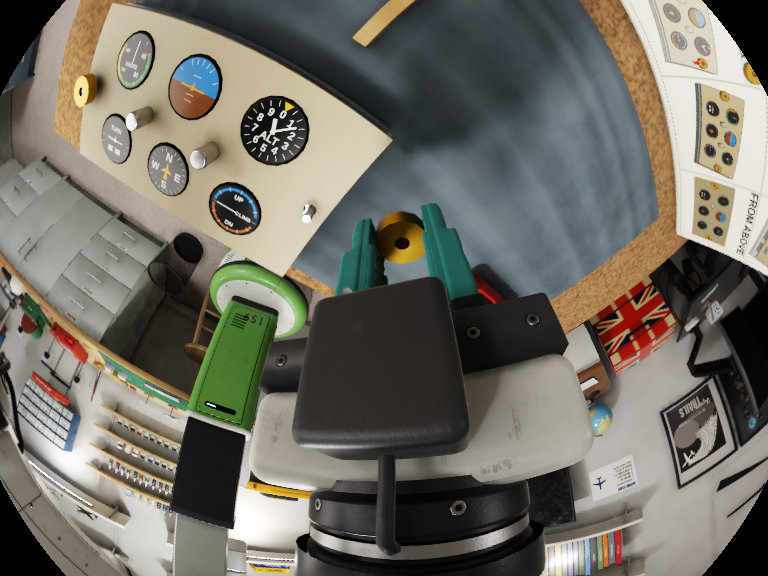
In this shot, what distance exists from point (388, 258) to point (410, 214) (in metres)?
0.029

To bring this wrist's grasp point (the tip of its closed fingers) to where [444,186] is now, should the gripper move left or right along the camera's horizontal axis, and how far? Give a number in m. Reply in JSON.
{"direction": "right", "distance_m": 0.043}

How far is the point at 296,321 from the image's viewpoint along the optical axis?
89.7 cm

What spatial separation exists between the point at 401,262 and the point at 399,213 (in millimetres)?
30

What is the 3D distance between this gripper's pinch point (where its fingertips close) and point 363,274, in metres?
0.054

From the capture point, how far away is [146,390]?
90.4cm

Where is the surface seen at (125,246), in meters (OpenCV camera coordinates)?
(-1.475, -0.237, 0.933)

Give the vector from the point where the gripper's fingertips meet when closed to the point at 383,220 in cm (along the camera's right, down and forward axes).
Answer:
(-1.1, -0.3, -1.1)

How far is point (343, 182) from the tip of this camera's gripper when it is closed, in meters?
0.058

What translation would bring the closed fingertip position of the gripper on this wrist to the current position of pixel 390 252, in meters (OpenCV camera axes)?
(-0.007, 0.014, -0.006)

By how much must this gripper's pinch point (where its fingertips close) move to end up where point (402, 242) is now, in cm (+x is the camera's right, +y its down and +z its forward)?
(0.1, 0.8, -0.2)

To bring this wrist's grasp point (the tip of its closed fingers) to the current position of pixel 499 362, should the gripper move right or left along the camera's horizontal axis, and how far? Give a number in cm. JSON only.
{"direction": "right", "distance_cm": 1.9}

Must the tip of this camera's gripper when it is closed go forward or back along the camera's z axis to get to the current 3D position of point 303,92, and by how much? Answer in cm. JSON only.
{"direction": "back", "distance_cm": 3.1}

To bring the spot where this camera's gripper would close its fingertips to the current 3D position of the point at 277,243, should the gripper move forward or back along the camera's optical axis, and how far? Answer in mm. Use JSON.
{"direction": "forward", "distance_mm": 54}

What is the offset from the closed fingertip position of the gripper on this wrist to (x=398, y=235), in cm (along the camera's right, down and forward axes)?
(-0.2, 0.6, -1.4)

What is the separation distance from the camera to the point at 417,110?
0.165 m

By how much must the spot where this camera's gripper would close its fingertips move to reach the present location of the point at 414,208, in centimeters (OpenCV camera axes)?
(1.8, -3.8, 7.5)

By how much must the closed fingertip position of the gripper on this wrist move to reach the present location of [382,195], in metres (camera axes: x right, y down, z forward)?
(-0.012, -0.047, 0.066)

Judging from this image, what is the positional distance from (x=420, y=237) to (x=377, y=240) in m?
0.024

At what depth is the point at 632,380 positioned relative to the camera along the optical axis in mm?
987
